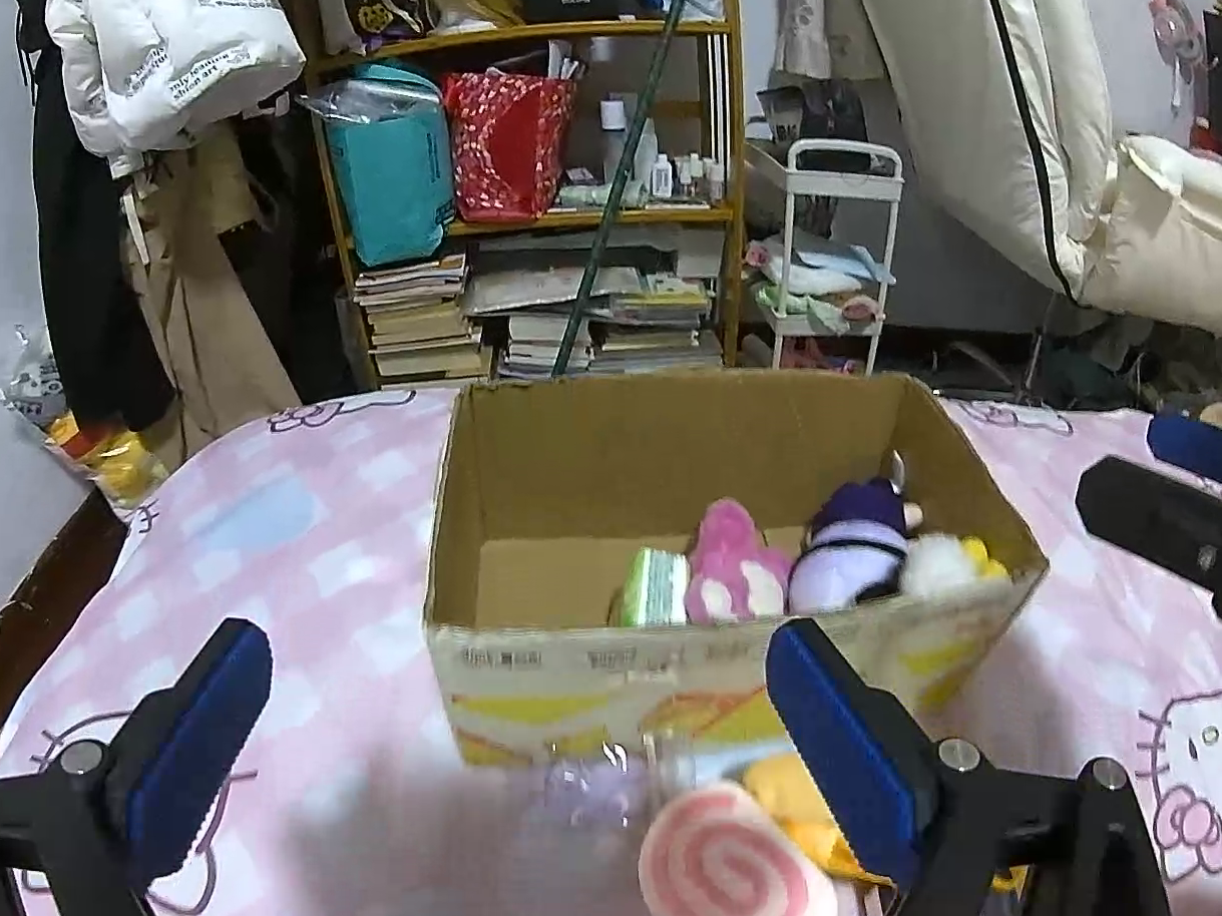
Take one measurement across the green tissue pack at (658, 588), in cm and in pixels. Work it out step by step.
Physical size ≈ 2.8 cm
Endpoints: (622, 586), (685, 590)
Apparent size = sqrt((685 - 622)^2 + (590 - 586)^2) = 63 px
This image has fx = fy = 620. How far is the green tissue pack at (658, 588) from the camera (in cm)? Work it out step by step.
Depth = focal length * physical size / apparent size = 620 * 2.8 / 63 = 27.6 cm
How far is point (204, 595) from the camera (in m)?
0.358
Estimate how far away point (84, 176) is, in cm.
70.3
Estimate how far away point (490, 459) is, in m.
0.318
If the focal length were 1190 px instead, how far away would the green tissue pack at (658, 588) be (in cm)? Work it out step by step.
Depth = focal length * physical size / apparent size = 1190 * 2.8 / 63 = 52.9 cm
